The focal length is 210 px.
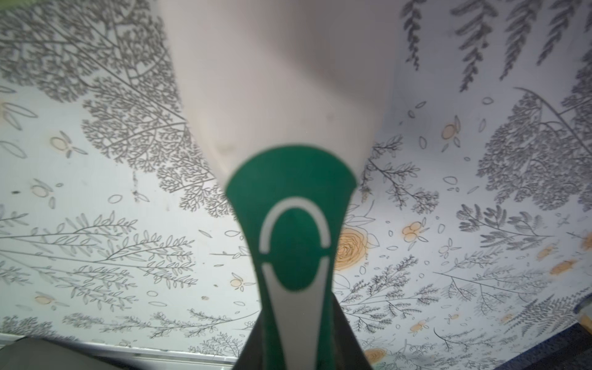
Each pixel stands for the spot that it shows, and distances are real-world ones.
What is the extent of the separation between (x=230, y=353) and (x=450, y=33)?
0.879 ft

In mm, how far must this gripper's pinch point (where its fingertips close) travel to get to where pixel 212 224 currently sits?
65

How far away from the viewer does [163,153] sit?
3.82 inches

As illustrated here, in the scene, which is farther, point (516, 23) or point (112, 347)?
point (112, 347)

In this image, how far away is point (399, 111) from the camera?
0.338ft

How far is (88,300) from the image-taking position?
0.137 metres

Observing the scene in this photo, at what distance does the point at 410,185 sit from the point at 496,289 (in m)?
0.178

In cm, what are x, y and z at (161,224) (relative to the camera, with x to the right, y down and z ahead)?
(-7.7, 2.0, 11.6)

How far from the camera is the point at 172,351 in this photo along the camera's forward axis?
0.181 meters

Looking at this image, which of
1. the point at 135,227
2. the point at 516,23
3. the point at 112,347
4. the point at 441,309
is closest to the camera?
the point at 516,23

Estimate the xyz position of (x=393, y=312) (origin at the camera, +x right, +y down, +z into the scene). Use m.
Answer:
(0.091, 0.114, 0.201)

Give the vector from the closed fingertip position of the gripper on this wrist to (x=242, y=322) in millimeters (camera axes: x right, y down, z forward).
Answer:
(-48, 55, 78)

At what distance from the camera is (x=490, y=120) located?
112 mm

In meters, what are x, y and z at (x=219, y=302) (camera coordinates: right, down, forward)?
(-0.060, 0.082, 0.157)

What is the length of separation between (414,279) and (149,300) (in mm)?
206

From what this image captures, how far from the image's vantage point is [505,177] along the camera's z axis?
0.134 meters

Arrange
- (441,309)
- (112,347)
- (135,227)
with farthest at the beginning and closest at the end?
(441,309)
(112,347)
(135,227)

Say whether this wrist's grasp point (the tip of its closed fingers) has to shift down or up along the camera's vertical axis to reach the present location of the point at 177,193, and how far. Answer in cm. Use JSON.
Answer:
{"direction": "up", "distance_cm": 4.7}

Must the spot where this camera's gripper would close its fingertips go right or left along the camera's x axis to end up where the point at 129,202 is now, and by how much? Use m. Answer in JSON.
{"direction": "left", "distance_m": 0.088}

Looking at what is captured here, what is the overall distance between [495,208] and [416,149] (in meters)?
0.088

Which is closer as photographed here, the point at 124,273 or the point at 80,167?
the point at 80,167

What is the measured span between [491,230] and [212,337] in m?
0.241

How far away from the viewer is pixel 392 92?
98mm

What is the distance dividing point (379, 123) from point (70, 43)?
127 millimetres

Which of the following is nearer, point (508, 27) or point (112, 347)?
point (508, 27)

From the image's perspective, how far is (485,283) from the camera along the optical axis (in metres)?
0.197

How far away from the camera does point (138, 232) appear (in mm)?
116
